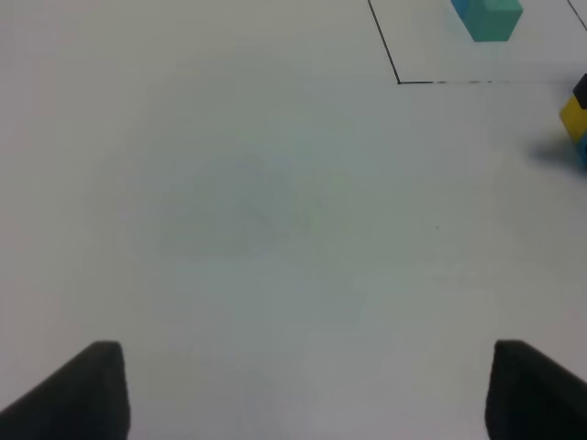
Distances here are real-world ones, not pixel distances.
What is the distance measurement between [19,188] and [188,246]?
5.46 inches

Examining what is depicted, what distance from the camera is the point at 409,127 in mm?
490

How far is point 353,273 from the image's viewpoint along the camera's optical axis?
0.397 m

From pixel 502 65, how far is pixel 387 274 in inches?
11.10

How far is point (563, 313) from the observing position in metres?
0.389

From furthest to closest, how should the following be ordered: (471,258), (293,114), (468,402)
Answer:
(293,114) → (471,258) → (468,402)

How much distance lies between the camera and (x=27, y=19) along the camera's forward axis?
1.793ft

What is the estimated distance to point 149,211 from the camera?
0.418m

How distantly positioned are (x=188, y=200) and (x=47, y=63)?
207mm

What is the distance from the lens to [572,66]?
56.2 centimetres

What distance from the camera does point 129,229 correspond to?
15.99 inches

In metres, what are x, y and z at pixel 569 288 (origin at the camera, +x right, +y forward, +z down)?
(0.197, 0.402, 0.051)

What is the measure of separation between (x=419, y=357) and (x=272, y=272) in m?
0.113

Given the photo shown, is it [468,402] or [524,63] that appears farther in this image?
[524,63]

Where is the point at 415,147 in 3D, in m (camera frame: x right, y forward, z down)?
(0.104, 0.476, -0.059)

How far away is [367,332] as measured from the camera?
37.1 cm

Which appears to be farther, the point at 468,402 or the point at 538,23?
the point at 538,23

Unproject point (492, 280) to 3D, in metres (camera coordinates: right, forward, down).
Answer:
(0.143, 0.402, 0.045)

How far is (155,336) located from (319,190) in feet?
0.552

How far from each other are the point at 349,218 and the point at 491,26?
31.0 cm

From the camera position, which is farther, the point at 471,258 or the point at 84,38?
the point at 84,38

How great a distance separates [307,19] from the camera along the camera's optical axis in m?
0.577

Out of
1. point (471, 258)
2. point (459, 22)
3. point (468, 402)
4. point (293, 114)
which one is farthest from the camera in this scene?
point (459, 22)
